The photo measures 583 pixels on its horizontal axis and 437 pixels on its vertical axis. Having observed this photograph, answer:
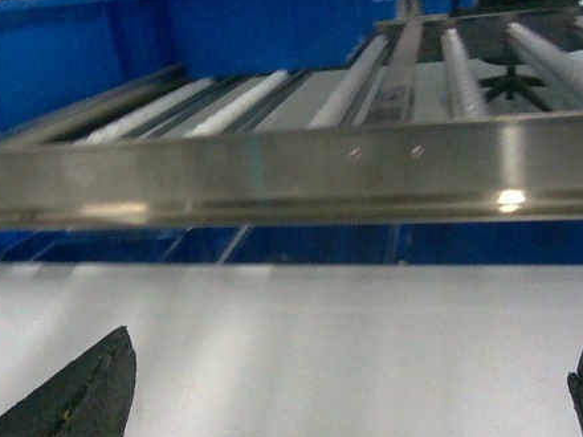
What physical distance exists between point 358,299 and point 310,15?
1.992 feet

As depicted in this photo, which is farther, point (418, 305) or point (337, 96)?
point (337, 96)

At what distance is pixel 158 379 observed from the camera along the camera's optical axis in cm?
50.1

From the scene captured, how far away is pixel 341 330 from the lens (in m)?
0.517

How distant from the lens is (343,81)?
31.29 inches

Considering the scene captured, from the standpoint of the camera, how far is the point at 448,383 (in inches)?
17.54

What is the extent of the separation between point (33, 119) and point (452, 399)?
0.701 m

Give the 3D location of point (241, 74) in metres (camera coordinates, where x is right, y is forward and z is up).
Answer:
(-0.094, 1.037, 0.279)

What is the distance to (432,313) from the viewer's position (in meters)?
0.518

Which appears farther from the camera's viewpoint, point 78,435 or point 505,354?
point 505,354

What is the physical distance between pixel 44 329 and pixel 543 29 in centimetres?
118.1

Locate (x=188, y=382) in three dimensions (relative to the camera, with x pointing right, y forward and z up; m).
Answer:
(-0.094, 0.492, -0.152)

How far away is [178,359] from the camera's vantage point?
519mm

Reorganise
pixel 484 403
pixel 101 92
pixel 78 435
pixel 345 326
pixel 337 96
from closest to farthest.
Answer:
1. pixel 78 435
2. pixel 484 403
3. pixel 345 326
4. pixel 337 96
5. pixel 101 92

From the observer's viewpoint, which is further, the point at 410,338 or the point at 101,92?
the point at 101,92

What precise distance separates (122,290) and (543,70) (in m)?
0.688

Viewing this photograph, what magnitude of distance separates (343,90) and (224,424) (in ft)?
1.526

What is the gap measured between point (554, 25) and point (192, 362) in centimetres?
113.3

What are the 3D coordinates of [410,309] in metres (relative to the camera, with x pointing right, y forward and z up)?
(0.120, 0.528, -0.091)

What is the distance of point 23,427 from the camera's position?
0.073 meters

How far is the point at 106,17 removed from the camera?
0.979 metres

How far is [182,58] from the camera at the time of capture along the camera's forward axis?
1.051m

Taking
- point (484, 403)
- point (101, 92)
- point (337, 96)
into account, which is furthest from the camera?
point (101, 92)
